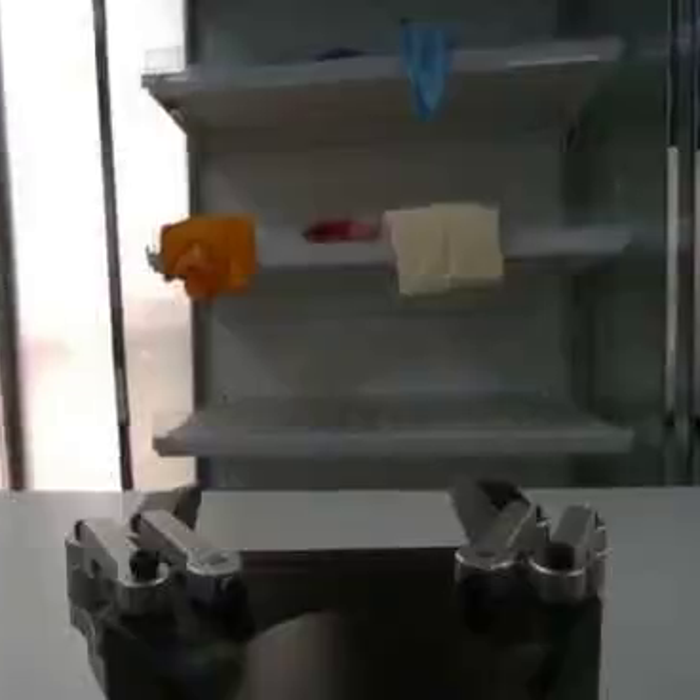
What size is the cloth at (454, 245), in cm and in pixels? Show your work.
True size ≈ 19.0 cm
Edges: (393, 255), (499, 239)
Apparent size = √((499 − 393)² + (255 − 239)²) = 107 px
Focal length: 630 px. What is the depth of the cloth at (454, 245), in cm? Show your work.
Distance = focal length × true size ÷ apparent size = 630 × 19.0 ÷ 107 = 111.9 cm
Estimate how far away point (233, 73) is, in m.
1.21
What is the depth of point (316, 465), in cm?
154.5
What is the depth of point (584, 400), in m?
1.42
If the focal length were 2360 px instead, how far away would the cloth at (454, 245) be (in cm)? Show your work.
Distance = focal length × true size ÷ apparent size = 2360 × 19.0 ÷ 107 = 419.1 cm
